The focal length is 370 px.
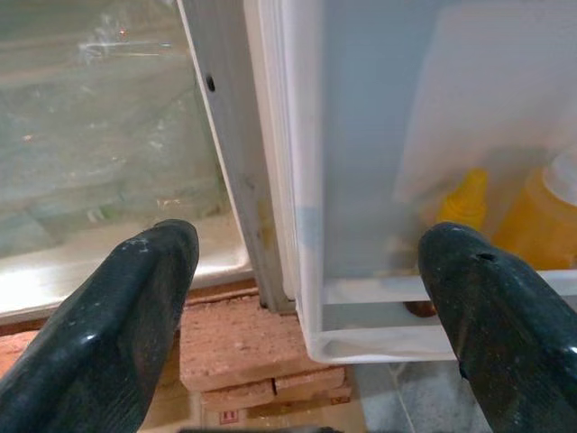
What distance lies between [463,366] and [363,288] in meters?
0.15

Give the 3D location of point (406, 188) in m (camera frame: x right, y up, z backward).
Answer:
(0.080, 0.019, -0.254)

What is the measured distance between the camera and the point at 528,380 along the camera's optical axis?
0.06m

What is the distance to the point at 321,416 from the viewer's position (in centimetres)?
53.9

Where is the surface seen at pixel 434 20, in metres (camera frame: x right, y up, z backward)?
(0.067, 0.091, -0.171)

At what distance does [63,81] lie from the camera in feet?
1.06

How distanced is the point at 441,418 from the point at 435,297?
22.28 inches

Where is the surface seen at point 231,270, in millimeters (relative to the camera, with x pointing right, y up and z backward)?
(-68, -64, -425)

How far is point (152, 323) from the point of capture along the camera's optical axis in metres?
0.07

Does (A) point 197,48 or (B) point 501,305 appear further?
(A) point 197,48

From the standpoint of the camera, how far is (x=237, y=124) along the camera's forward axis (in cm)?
21.5

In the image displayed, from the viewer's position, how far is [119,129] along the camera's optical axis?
364 mm

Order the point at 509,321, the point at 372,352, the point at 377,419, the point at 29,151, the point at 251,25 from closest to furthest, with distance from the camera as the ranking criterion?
1. the point at 509,321
2. the point at 251,25
3. the point at 372,352
4. the point at 29,151
5. the point at 377,419

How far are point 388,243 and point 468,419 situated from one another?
0.42m

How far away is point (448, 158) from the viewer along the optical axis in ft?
0.77

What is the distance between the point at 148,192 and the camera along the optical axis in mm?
433

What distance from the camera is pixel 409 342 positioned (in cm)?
27.0

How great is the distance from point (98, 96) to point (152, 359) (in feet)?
1.09

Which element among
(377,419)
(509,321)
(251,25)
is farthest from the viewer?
(377,419)

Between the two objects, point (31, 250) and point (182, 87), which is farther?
point (31, 250)

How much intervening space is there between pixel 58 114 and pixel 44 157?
56mm

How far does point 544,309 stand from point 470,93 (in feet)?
0.57

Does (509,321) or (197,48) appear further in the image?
(197,48)
